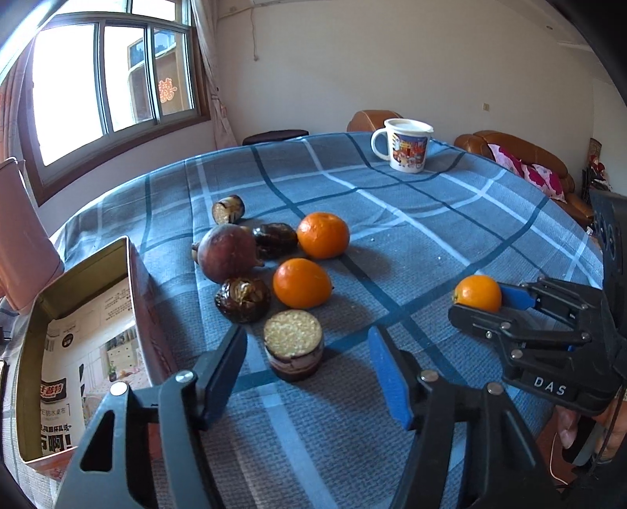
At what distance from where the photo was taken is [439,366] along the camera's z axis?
0.128m

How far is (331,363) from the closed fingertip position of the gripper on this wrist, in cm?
3.0

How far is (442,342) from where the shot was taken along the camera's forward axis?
0.465ft

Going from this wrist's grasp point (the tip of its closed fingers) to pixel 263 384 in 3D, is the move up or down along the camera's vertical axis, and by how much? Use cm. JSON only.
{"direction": "down", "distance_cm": 3.5}

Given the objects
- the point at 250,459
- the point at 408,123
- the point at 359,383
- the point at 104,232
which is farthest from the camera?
the point at 408,123

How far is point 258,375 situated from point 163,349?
6.5 cm

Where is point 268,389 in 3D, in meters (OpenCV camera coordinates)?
(-0.022, 0.072, 0.127)

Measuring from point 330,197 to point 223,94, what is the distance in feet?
8.170

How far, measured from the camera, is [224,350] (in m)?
0.091

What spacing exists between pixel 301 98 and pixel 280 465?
2588 mm

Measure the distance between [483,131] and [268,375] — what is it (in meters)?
3.001

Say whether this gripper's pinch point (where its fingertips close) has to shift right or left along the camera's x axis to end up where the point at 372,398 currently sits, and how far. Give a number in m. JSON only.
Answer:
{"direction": "right", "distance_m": 0.037}

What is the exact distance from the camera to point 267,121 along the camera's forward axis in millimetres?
2121

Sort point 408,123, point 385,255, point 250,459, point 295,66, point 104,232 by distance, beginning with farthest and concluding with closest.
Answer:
point 295,66, point 408,123, point 104,232, point 385,255, point 250,459

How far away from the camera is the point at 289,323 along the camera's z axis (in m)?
0.132

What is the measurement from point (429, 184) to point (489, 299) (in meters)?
0.311

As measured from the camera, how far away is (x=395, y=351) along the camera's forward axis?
90 mm

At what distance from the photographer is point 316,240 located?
20.2cm

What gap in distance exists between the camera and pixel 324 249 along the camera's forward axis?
205 mm

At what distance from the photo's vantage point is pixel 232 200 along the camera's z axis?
10.84 inches

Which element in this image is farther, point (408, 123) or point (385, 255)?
point (408, 123)

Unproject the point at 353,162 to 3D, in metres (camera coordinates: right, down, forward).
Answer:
(0.093, -0.208, 0.437)

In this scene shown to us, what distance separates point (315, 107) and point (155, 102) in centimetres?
151.5

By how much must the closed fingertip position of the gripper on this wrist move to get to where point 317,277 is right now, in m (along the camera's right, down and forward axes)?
(0.007, -0.028, 0.034)

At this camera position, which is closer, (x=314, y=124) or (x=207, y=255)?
(x=207, y=255)

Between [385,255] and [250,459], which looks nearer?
[250,459]

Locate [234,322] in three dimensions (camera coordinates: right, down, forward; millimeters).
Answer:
(-52, 39, 165)
